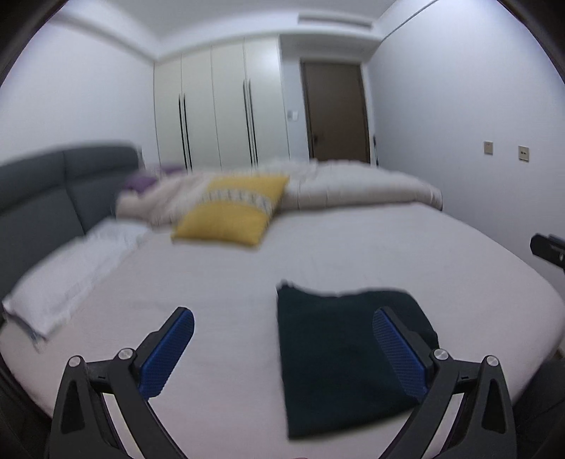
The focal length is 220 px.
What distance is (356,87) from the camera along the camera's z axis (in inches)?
89.58

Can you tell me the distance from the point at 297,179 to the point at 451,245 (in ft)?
2.503

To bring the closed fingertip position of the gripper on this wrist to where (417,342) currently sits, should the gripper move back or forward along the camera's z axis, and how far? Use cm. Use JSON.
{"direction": "back", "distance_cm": 6.1}

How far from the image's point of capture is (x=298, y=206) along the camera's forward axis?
0.949m

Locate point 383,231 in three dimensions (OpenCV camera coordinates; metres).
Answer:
(0.354, -0.042, 0.701)

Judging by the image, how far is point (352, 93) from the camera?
2325 mm

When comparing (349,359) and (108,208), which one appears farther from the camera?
(108,208)

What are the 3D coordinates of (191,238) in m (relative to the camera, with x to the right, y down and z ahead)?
(-0.348, -0.018, 0.778)

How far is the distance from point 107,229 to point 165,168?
0.530 m

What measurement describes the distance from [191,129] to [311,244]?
236.7cm

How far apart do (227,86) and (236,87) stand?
11.1 centimetres

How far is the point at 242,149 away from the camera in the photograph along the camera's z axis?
7.575 feet

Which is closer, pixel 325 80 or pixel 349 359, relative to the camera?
pixel 349 359

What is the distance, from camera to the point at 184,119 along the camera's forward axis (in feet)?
6.986

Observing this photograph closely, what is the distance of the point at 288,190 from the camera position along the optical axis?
940mm

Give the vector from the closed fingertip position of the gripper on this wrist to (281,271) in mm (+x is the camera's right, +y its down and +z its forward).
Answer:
(-2, 37, 415)

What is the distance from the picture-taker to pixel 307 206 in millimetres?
951

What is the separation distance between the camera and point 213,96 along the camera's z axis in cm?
204.0

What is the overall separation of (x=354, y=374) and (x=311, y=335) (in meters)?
0.088

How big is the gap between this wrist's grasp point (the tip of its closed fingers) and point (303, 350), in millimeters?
180

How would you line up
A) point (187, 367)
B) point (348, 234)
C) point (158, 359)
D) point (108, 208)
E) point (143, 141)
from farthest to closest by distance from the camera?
1. point (143, 141)
2. point (108, 208)
3. point (348, 234)
4. point (187, 367)
5. point (158, 359)

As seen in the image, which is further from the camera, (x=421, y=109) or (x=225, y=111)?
(x=225, y=111)

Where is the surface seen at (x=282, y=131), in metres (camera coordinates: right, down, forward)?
(0.005, -1.287, 2.266)

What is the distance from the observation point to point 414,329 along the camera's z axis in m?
0.263

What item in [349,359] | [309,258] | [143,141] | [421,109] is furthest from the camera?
[143,141]

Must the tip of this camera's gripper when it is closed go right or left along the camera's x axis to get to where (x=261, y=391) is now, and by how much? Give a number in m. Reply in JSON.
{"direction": "left", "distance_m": 0.028}

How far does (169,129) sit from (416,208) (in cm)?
270.3
